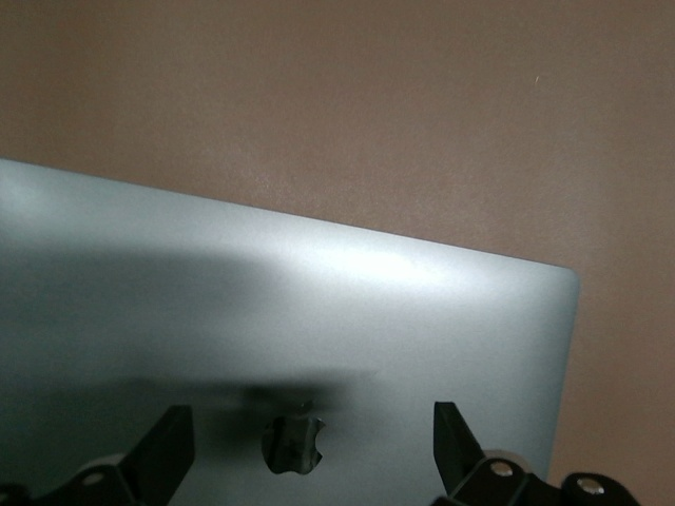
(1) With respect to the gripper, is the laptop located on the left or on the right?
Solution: Left
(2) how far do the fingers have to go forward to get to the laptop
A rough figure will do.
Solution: Approx. 2 centimeters
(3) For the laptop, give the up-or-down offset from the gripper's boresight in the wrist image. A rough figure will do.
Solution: 4 centimeters up
